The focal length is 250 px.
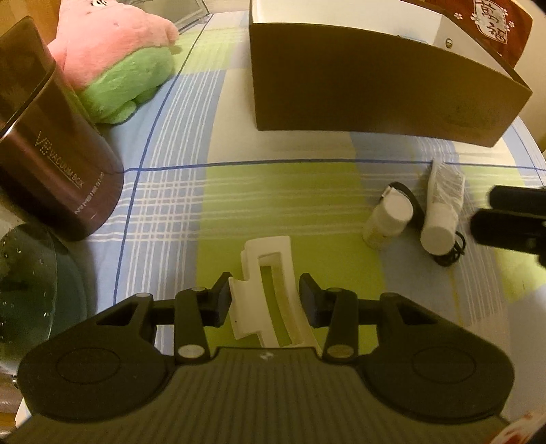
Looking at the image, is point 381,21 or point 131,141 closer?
point 131,141

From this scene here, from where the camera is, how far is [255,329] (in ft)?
0.449

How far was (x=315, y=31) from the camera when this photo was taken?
0.150m

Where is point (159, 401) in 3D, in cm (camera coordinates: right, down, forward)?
(-2.3, 4.0, 4.1)

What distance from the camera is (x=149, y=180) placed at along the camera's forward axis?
22.9 cm

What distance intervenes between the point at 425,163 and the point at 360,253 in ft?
0.448

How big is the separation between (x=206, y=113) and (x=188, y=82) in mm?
78

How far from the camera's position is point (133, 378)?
1.79 inches

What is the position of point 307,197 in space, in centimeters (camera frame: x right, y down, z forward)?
(3.6, -1.7, 21.8)

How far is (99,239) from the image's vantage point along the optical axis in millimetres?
202

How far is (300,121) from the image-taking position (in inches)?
9.48

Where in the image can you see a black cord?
(450,256)

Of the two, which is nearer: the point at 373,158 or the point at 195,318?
the point at 195,318

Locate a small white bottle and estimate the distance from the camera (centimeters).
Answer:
(389, 219), 16.0 centimeters

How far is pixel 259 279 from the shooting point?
150mm

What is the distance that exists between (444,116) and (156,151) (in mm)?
318

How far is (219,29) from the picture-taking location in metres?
0.382

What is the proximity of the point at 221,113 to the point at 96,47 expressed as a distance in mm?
164

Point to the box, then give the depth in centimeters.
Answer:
[375,85], 19.3 centimeters

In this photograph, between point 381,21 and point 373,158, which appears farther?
point 381,21

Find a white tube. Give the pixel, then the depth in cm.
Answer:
(442,208), 16.0 cm

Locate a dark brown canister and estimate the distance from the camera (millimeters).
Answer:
[51, 154], 128 millimeters
